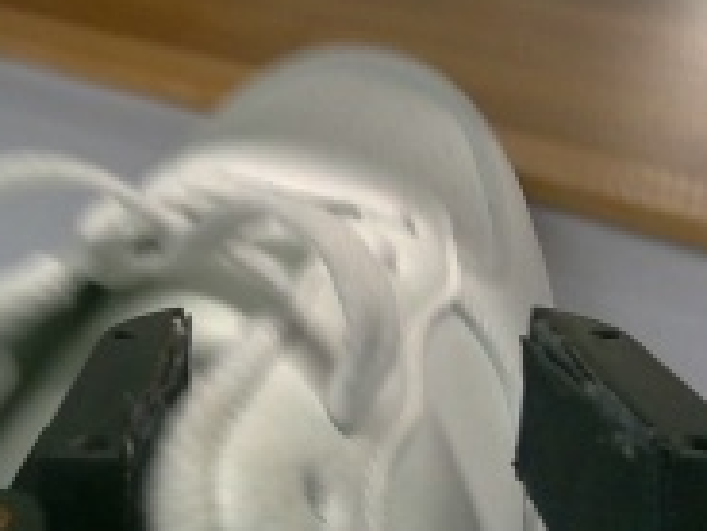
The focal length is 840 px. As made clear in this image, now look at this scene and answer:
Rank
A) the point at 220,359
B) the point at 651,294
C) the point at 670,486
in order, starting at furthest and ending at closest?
the point at 651,294, the point at 220,359, the point at 670,486

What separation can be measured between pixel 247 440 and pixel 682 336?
0.567 feet

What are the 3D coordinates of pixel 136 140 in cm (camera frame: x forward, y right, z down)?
(28.4, -7.4, -4.2)

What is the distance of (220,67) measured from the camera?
30.1 cm

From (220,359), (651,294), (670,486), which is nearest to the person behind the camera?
(670,486)

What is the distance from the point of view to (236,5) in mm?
341

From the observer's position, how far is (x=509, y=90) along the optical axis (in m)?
0.30

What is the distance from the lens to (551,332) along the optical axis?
0.10m

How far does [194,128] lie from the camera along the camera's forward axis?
11.40 inches

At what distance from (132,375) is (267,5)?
0.28 meters

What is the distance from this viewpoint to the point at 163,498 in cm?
7.4

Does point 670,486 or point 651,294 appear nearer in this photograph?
point 670,486

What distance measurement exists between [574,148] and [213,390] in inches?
8.33

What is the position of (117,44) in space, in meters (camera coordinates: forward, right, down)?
(0.313, -0.089, -0.083)

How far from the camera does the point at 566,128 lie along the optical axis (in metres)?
0.28

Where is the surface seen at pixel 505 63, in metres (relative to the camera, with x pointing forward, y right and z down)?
(0.312, 0.054, -0.072)

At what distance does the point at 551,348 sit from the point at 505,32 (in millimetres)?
255

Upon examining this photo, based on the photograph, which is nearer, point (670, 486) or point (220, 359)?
point (670, 486)

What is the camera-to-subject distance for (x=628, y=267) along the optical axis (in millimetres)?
244

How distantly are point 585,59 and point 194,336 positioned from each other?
25.2cm

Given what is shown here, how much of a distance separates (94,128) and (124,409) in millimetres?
232

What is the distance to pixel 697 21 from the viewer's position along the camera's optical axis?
0.34m
